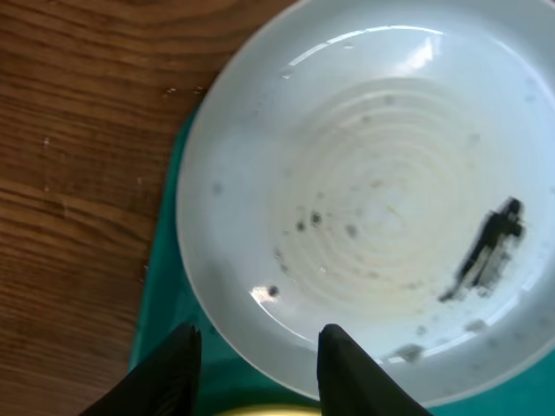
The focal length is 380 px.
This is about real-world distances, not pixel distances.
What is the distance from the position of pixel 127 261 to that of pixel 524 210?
0.637 feet

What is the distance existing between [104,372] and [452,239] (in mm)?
191

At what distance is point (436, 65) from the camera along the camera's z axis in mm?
163

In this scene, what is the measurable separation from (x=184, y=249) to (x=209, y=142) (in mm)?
48

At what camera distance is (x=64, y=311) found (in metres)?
0.189

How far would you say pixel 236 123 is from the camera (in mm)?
161

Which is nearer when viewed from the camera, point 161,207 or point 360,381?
point 360,381

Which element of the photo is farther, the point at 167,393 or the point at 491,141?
the point at 491,141

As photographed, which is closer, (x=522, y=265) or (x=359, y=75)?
(x=359, y=75)

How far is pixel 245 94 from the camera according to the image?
0.156 m

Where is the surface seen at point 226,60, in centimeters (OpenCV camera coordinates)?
(-2.5, -7.0, 17.8)

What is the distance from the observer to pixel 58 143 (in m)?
0.178

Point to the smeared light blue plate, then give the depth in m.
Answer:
(385, 173), 0.178 m

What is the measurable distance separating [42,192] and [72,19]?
84mm

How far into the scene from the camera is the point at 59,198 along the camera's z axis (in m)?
0.181

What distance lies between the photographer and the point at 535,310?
18.3 centimetres

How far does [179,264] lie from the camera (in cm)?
18.7

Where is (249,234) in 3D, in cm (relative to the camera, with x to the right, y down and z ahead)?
(-1.4, 1.2, 17.9)
